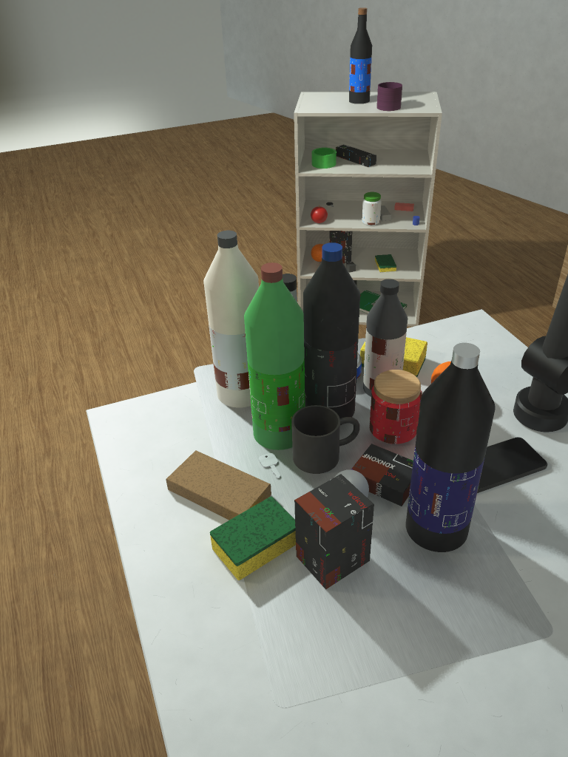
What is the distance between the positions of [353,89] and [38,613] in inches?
78.70

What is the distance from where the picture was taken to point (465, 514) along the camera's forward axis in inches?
34.55

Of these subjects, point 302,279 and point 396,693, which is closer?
point 396,693

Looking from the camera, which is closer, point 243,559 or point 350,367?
point 243,559

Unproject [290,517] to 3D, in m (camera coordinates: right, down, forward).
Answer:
(0.009, 0.194, 0.923)

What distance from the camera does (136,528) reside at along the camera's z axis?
964 mm

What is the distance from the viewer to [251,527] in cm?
91.2

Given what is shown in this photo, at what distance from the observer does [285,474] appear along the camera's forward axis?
3.411 feet

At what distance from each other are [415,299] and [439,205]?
1165 mm

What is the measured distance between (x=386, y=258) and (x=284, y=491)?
1.95 m

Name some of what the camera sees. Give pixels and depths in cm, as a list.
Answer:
- mug (321, 447): 100.6 cm
- jar (395, 406): 103.4 cm

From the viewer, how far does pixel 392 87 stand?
2354mm

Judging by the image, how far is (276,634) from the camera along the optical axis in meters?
0.82

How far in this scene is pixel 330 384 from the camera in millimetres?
1073

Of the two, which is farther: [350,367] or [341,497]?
[350,367]

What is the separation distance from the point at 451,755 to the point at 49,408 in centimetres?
207.5

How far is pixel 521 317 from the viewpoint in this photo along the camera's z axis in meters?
2.86

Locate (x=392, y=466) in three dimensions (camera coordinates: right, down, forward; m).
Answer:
(0.164, 0.134, 1.005)
